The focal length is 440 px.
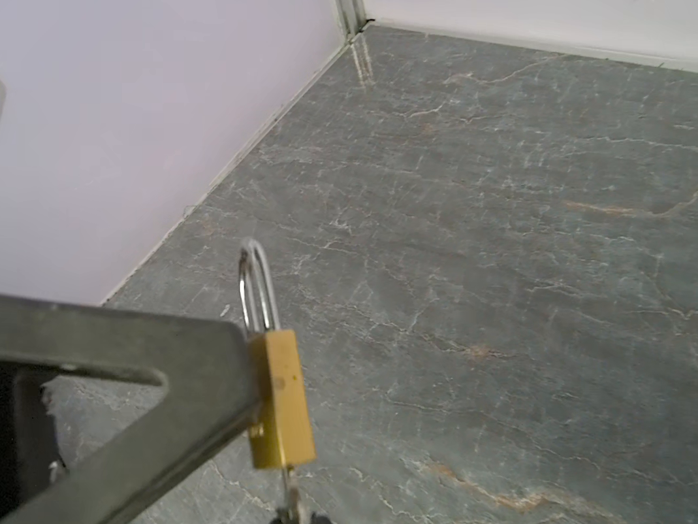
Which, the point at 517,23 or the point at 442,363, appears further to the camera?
the point at 517,23

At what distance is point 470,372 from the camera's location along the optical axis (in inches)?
15.23

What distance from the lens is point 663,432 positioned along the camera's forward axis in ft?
1.090

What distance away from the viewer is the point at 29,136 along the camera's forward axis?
1.506 ft

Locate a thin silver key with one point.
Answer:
(290, 492)

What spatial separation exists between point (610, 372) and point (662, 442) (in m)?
0.053

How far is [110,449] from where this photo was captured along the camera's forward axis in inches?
2.54

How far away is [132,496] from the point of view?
0.063 metres

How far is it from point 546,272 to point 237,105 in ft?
1.555

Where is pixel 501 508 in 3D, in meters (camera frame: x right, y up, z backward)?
(0.109, -0.169, -0.326)

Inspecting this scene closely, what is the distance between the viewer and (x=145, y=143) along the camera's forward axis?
0.563m

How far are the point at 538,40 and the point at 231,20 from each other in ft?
1.308

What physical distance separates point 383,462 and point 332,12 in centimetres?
66.0

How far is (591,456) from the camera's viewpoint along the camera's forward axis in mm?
333

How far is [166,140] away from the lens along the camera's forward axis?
58.4cm

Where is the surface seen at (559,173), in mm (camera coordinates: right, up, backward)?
(208, 81, -480)

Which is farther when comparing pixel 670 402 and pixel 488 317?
pixel 488 317
